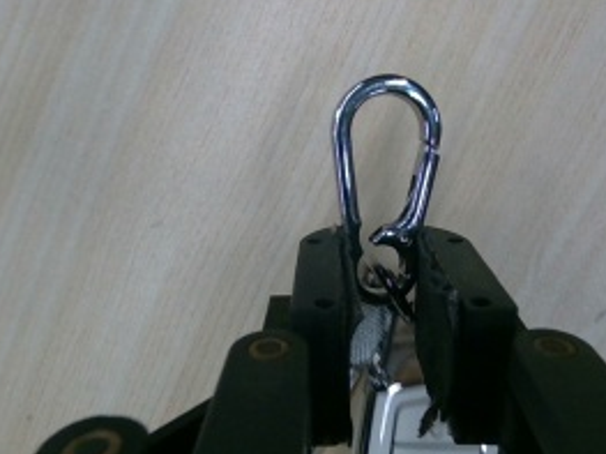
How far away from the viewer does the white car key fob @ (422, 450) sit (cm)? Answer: I'd say 10.1cm.
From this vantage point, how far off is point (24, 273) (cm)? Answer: Somewhere near 14.4cm.
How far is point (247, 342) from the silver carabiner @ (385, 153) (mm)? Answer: My estimate is 71mm.
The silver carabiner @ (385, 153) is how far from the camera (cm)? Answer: That's 12.7cm.
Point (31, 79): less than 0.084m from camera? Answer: No
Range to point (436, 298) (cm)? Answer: Roughly 8.1cm from the viewpoint.
